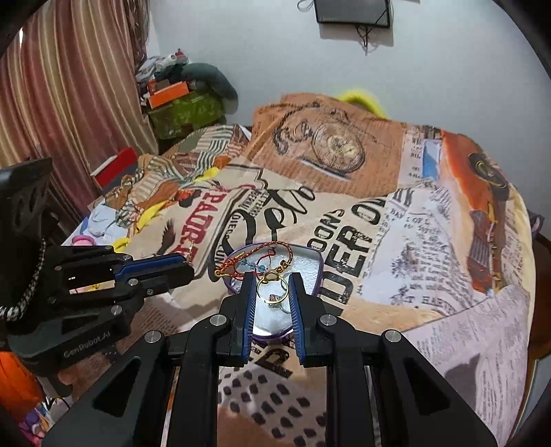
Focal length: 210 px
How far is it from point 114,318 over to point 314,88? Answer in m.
1.411
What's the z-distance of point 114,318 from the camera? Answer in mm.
81
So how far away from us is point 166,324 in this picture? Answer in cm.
19.4
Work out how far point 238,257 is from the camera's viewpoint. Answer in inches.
8.5
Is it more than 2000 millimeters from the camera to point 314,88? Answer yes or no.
No
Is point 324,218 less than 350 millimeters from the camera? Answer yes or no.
Yes
